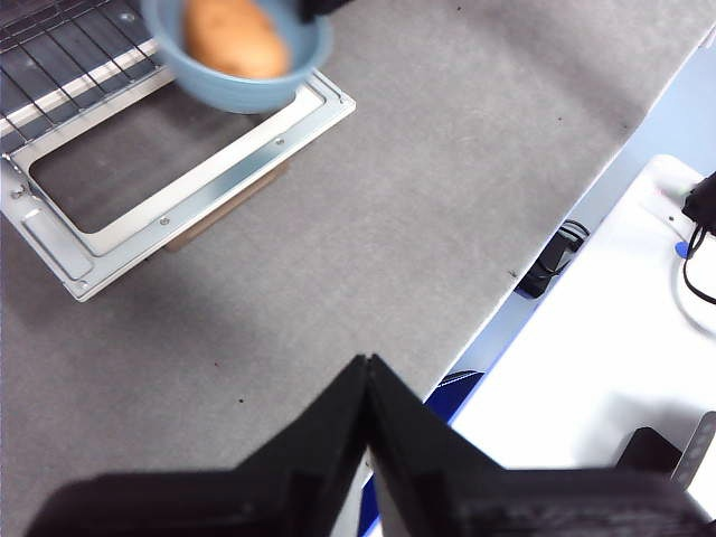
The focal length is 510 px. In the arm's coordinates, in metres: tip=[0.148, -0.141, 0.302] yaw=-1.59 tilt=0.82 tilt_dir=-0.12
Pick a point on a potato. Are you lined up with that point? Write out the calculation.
Potato: pixel (235, 37)
Going straight down, the gripper lands at: (326, 477)
Offset right in the image ≈ -0.076 m
Offset up in the image ≈ 0.268 m
Image right, in the arm's axes = (cos(yaw), sin(yaw)) = (cos(-1.59), sin(-1.59)) = (-0.019, -1.000)
Image up, in the arm's axes = (-sin(yaw), cos(yaw)) = (1.000, -0.019)
Move = offset right × image right + offset up × image up = -0.076 × (-0.019, -1.000) + 0.268 × (1.000, -0.019) = (0.269, 0.071) m
Target = tip + move = (0.148, -0.141) + (0.269, 0.071) = (0.417, -0.070) m
Length of the move = √(0.269² + 0.071²) = 0.278 m
Lined up (within 0.02 m)? 0.278 ≥ 0.02, so no
